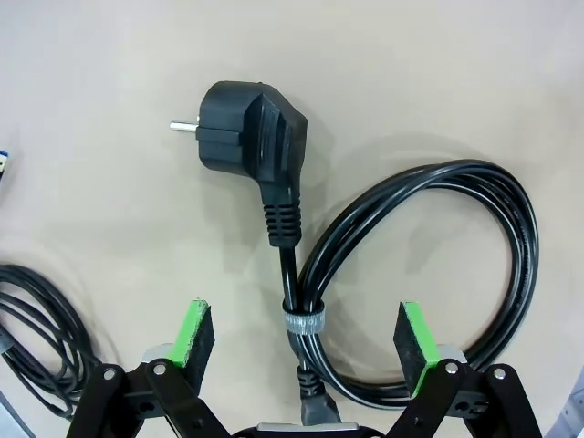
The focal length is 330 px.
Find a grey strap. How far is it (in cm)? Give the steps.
Position in the image: (301, 319)
Opposite edges: (285, 322), (324, 321)
Apparent size = √((324 - 285)² + (322 - 321)²) = 39 px
True size ≈ 1.9 cm
Distance = focal length · true size / apparent size = 330 · 1.9 / 39 = 16.1 cm
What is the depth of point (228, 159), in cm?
11.8
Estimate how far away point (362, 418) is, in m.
0.202
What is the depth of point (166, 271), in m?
0.167
